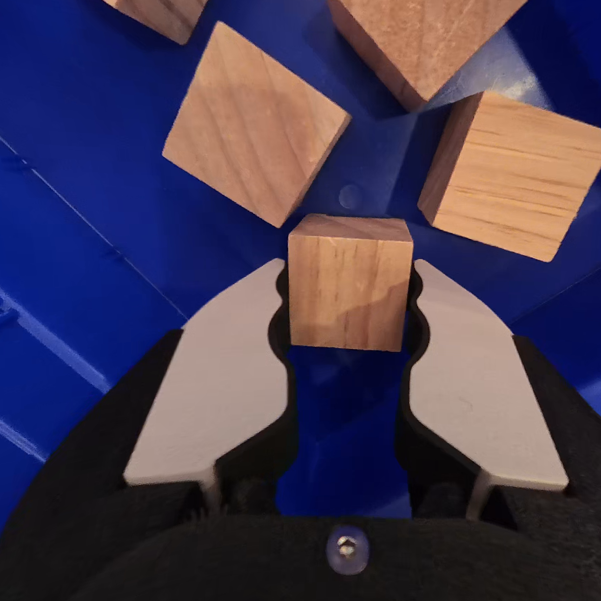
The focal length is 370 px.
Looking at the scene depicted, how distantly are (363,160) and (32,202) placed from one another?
12.5 cm

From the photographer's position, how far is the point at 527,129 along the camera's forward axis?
0.091m

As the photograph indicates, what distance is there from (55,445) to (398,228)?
0.121 metres

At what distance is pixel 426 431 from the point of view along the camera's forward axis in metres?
0.068

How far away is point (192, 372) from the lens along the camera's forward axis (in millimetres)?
85

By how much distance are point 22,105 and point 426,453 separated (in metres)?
0.183

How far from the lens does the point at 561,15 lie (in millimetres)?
108

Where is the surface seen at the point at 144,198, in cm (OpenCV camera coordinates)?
(-6.1, -4.2, 16.0)

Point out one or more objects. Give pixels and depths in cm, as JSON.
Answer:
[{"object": "blue bin", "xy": [27, 227], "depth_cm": 14.7}]

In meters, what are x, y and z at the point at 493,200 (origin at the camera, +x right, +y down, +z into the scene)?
(0.056, -0.029, 0.100)

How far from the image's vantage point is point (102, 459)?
70 mm

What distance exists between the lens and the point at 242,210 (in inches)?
6.09

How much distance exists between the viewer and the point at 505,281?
0.479 ft

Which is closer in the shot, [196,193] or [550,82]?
[550,82]

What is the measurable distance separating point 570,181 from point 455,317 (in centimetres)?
5.1

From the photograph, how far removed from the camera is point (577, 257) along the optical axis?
5.39 inches
